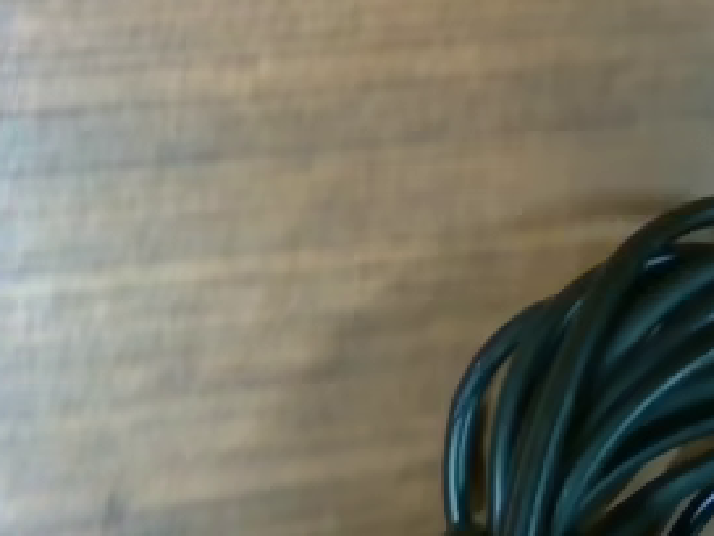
Under 30 centimeters from the camera, the spot at pixel (274, 382)?
=> Yes
Depth estimate for the spot at pixel (678, 390), please. Measure in cm. Round it. Leave out the unit.
=> 10
Is the spot at pixel (200, 103) out past 7.9 centimeters from the camera?
=> Yes
Guess how far the spot at pixel (135, 308) is from the lens. Measure in cm. Round it. Leave out the unit.
=> 11
Depth to the spot at pixel (161, 206), please. Measure in cm. Round it. Leave out the unit.
=> 11
Depth of the spot at pixel (547, 248) from the viewer, in cm? Round it. Leave out the unit.
=> 11
Let me know whether the spot at pixel (224, 161) is farther from the camera than 20 centimeters.
=> No
